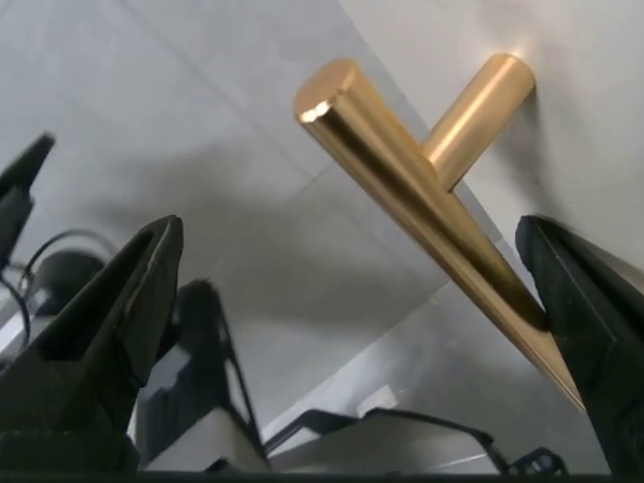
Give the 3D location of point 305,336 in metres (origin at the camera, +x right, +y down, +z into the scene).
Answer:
(-0.032, 0.186, 0.865)

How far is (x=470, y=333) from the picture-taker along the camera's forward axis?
0.847 meters

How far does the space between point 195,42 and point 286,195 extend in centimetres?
23.4

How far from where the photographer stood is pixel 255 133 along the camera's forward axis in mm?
562

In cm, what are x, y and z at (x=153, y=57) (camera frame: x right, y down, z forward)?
(-18.6, -20.4, 48.5)

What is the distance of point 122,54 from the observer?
0.477 meters

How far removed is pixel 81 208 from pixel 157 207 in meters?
0.098

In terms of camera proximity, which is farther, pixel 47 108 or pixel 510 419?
pixel 510 419

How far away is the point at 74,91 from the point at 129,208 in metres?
0.168

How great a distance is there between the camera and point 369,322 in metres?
0.880

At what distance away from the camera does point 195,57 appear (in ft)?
1.616

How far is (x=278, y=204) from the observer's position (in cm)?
64.5

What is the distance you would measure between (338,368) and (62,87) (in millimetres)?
732

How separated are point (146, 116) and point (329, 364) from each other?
62.1cm

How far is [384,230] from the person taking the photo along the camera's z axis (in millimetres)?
713

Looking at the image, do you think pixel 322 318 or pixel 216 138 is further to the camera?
pixel 322 318

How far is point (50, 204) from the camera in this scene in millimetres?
576

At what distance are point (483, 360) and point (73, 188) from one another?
0.722m

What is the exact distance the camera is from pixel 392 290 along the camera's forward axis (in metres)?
0.822

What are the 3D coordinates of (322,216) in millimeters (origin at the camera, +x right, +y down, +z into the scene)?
(1, -38, 672)
